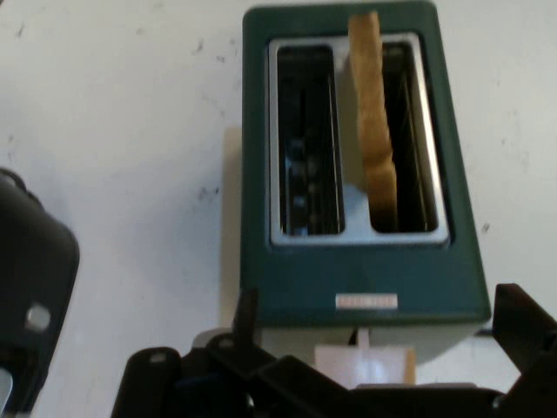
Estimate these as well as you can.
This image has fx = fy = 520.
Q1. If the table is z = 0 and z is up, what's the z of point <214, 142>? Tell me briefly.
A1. Point <214, 142> is 0 centimetres above the table.

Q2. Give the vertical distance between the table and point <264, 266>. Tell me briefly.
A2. Point <264, 266> is 16 centimetres above the table.

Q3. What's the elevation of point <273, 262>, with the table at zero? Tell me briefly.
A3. Measured up from the table, point <273, 262> is at 16 centimetres.

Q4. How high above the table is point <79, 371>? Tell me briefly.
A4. Measured up from the table, point <79, 371> is at 0 centimetres.

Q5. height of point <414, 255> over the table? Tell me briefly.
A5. Point <414, 255> is 16 centimetres above the table.

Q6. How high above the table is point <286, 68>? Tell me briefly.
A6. Relative to the table, the height of point <286, 68> is 14 centimetres.

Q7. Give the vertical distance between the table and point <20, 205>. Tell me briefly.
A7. Measured up from the table, point <20, 205> is at 10 centimetres.

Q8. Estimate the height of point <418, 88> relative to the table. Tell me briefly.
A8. Point <418, 88> is 16 centimetres above the table.

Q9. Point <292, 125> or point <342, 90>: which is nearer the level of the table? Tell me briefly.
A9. Of point <292, 125> and point <342, 90>, point <292, 125> is lower.

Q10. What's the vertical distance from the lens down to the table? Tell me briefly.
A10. The camera is 42 centimetres above the table.

